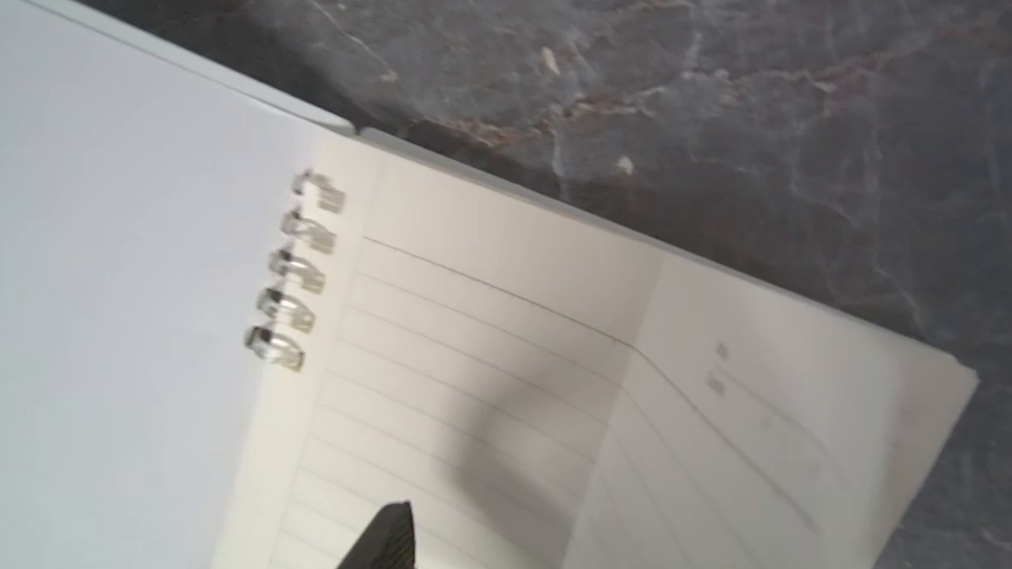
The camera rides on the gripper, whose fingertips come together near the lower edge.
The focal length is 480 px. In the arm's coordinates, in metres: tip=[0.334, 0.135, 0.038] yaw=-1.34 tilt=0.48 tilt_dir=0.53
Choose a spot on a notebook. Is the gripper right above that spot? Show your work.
Notebook: pixel (595, 377)
Spot straight below the gripper: (538, 487)
Error right in the image ≈ 0.014 m
Error up in the image ≈ 0.026 m
Image right, in the arm's axes = (cos(yaw), sin(yaw)) = (cos(-1.34), sin(-1.34)) = (0.229, -0.973)
Image up, in the arm's axes = (-sin(yaw), cos(yaw)) = (0.973, 0.229)
Move = error right × image right + error up × image up = 0.014 × (0.229, -0.973) + 0.026 × (0.973, 0.229) = (0.029, -0.008) m
Target = tip + move = (0.334, 0.135) + (0.029, -0.008) = (0.363, 0.127) m
Distance to move = √(0.029² + (-0.008)²) = 0.030 m
Lined up (within 0.02 m)? 0.030 ≥ 0.02, so no
